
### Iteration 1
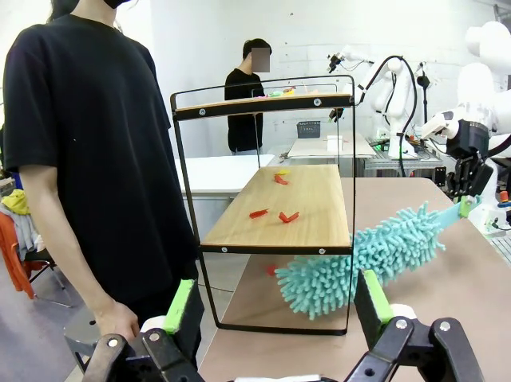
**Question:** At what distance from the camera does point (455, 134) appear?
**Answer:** 0.433 m

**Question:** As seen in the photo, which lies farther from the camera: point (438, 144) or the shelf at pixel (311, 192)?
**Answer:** point (438, 144)

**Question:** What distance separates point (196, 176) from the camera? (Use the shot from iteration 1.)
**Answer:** 1.359 m


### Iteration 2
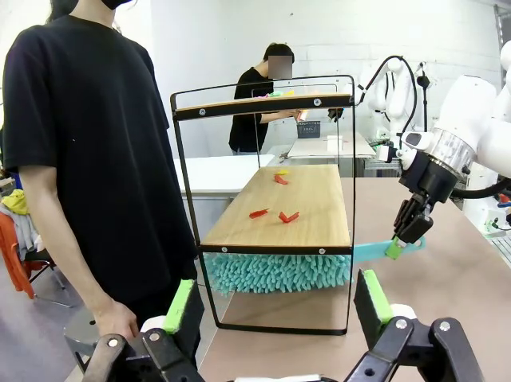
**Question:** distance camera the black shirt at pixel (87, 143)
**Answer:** 0.420 m

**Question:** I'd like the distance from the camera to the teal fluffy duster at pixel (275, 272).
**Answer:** 0.489 m

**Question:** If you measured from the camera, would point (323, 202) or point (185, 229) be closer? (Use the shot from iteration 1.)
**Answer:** point (323, 202)

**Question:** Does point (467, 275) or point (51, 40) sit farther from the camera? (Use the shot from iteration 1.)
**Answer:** point (467, 275)


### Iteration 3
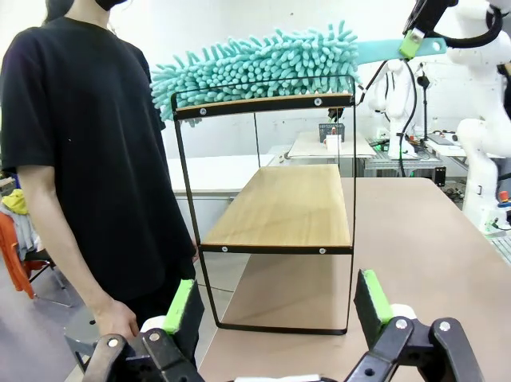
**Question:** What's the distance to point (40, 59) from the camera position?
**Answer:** 0.335 m


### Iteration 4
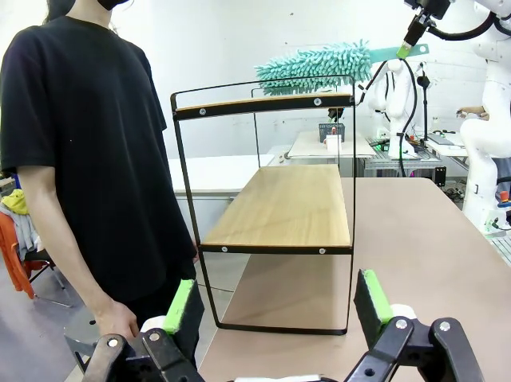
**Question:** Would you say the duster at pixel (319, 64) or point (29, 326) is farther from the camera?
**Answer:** point (29, 326)

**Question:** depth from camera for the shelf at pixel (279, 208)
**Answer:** 0.470 m


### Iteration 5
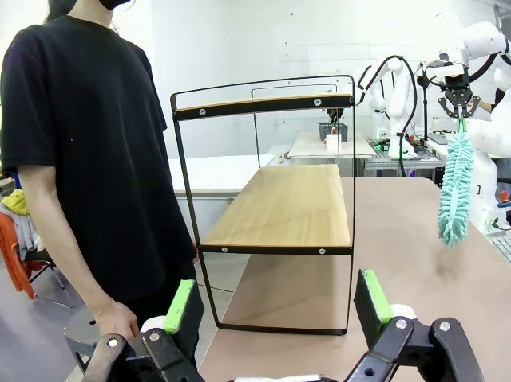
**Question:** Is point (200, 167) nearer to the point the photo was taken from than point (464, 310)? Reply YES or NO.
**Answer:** NO

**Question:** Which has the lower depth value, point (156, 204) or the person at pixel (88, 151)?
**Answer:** the person at pixel (88, 151)

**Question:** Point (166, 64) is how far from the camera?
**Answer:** 1.842 m

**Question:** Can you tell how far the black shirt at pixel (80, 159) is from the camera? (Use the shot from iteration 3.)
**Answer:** 0.434 m

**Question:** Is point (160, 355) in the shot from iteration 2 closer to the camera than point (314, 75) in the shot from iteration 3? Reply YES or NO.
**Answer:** YES

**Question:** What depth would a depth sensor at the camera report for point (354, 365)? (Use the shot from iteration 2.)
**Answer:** 0.345 m

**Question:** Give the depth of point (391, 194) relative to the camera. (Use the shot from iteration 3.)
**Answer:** 0.909 m

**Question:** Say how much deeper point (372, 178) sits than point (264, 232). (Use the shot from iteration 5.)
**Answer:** 0.675 m

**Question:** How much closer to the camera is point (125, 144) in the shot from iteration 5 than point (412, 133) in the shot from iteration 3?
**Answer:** 1.787 m

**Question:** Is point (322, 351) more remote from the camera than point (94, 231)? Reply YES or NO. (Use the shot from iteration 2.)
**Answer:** NO

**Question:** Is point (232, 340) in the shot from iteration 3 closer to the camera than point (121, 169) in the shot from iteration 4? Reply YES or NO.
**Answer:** YES

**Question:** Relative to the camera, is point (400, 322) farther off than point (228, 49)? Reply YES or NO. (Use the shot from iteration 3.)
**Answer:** NO

